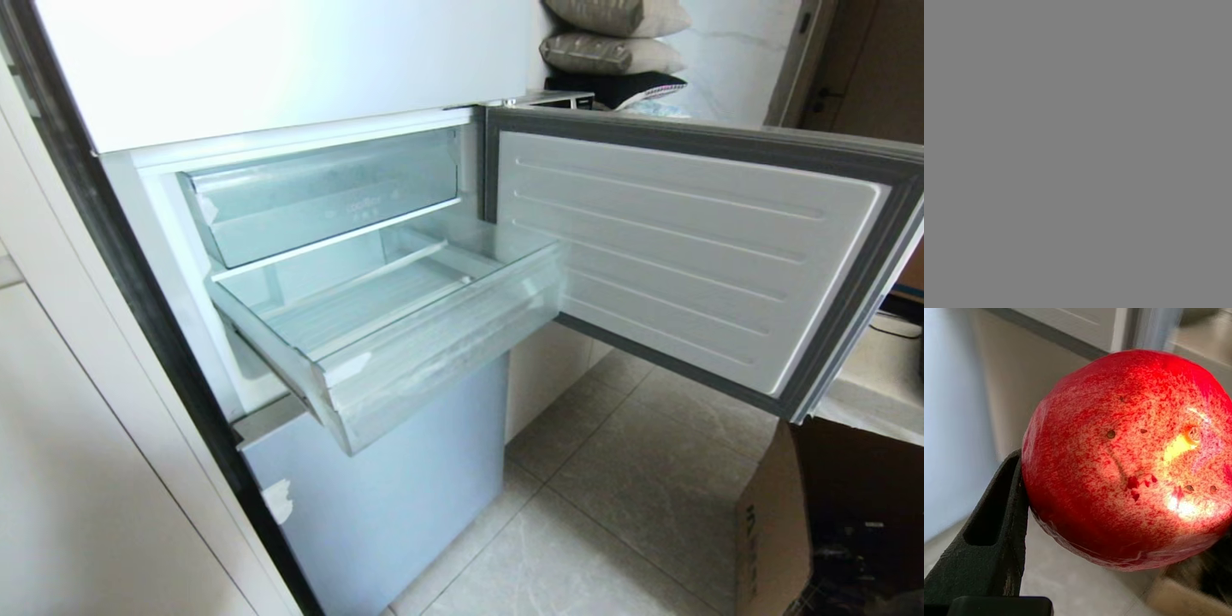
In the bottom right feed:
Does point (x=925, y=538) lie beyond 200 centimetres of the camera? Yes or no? No.
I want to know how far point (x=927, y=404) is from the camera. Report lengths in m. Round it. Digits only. 0.85
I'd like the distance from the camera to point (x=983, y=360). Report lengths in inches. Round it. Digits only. 36
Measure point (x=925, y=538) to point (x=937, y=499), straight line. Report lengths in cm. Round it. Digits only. 17
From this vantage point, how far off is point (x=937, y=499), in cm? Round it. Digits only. 106
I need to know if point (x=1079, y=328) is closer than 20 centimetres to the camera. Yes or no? No.
